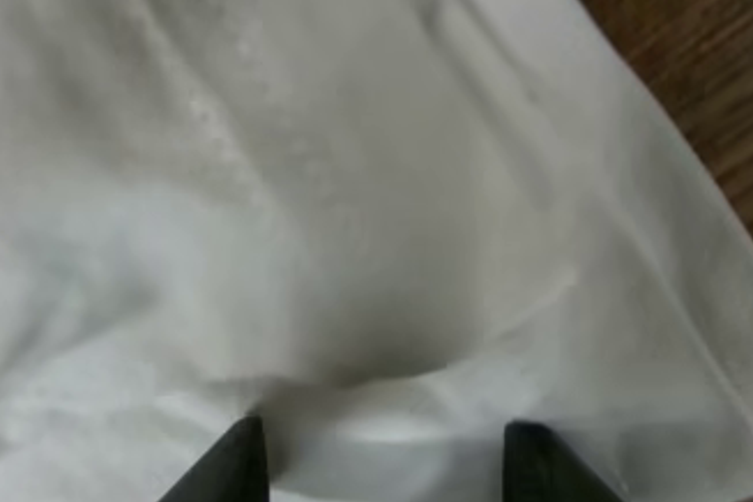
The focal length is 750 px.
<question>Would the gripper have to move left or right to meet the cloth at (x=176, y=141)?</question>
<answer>left</answer>
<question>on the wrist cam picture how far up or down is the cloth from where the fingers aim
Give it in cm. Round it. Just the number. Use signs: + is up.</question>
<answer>4</answer>
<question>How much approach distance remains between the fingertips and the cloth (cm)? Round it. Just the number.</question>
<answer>1</answer>
